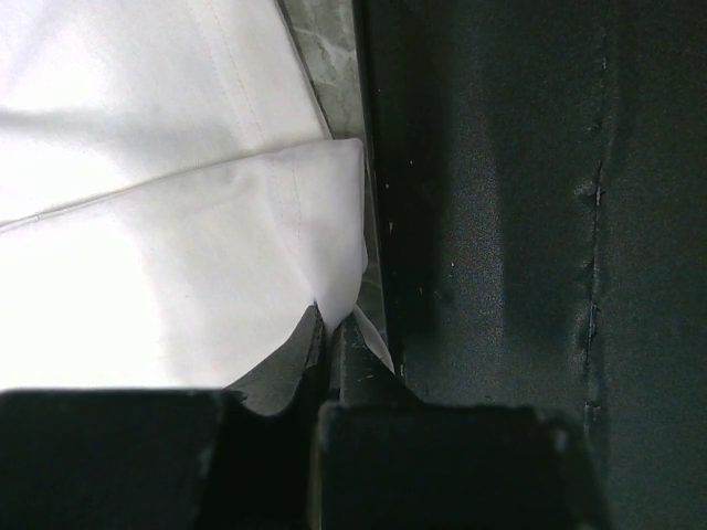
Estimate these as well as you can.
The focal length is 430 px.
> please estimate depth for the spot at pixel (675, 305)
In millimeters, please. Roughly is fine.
129
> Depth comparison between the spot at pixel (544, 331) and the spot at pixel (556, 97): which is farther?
spot at pixel (544, 331)
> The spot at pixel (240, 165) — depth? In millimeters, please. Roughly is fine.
143
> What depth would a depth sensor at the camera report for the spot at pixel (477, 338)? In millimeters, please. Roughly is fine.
145
